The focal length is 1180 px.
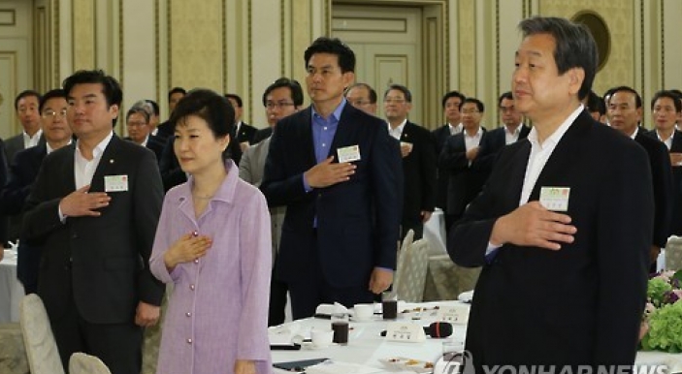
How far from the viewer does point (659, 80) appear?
43.7ft

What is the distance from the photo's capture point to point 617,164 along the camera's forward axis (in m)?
2.47

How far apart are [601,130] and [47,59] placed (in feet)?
28.2

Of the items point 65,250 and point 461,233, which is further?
point 65,250

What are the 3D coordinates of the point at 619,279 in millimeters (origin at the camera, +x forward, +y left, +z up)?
(2420, -570, -190)

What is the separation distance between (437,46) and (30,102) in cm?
466

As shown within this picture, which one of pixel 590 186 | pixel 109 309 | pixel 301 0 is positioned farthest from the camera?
pixel 301 0

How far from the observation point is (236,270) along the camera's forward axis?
127 inches

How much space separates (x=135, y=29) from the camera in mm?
10686

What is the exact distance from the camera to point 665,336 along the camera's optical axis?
364 centimetres

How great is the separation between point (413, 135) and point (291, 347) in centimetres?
543

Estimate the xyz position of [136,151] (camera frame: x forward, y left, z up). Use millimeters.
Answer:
(4519, 783, 135)

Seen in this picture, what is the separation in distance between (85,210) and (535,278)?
7.37ft

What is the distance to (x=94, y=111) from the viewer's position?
4.53 meters

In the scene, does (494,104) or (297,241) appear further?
(494,104)

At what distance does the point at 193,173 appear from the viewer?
332 cm

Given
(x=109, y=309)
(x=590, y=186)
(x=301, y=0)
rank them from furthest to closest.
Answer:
(x=301, y=0)
(x=109, y=309)
(x=590, y=186)

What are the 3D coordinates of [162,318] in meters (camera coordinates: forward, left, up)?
(5.06, 0.76, -0.56)

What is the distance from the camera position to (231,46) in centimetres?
1115

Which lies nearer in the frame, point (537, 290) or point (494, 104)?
point (537, 290)

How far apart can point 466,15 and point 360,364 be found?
919 centimetres

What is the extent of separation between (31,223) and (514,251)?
2.45m

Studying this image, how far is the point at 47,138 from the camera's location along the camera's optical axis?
20.6 ft
